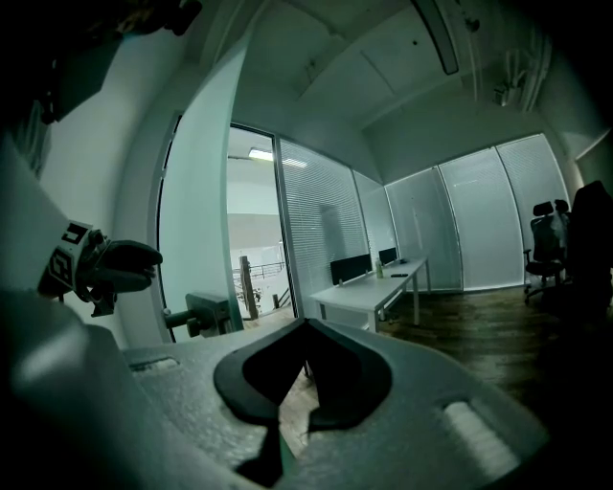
For this image, determine the depth of the long white desk near (369,286). Use a full sentence.
The picture puts the long white desk near (369,286) at a depth of 1.16 m.
Depth of pixel (419,227) from the viewer? Tell me briefly.
Measured from the camera, pixel (419,227) is 2.28 m away.
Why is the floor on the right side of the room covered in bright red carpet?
It is dark, wood-look flooring, not red carpet.
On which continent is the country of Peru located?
Peru is located in South America.
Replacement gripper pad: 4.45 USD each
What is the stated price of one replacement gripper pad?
The stated price of one replacement gripper pad is 4.45 USD.
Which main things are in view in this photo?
The photo shows black gripper jaws, a second gripper on the left, a desk with monitors, an office chair, glass partitions, window blinds and an open doorway.
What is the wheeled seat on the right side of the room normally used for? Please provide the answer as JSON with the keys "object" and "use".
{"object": "office chair", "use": "sitting while working at a desk"}
